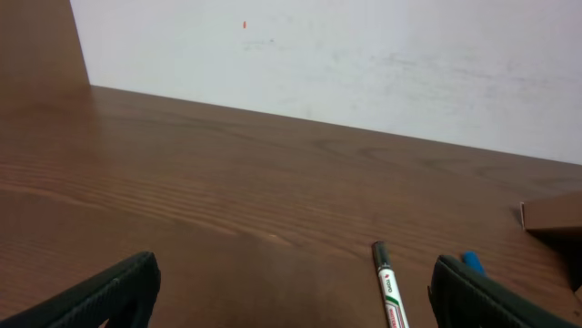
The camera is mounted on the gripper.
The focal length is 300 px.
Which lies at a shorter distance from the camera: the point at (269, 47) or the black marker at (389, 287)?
The black marker at (389, 287)

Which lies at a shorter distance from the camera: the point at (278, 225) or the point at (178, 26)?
The point at (278, 225)

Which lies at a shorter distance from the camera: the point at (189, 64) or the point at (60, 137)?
The point at (60, 137)

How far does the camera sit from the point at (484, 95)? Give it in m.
Around 0.547 m

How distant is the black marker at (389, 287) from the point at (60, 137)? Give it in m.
Around 0.538 m

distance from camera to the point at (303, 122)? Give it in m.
Around 0.622 m

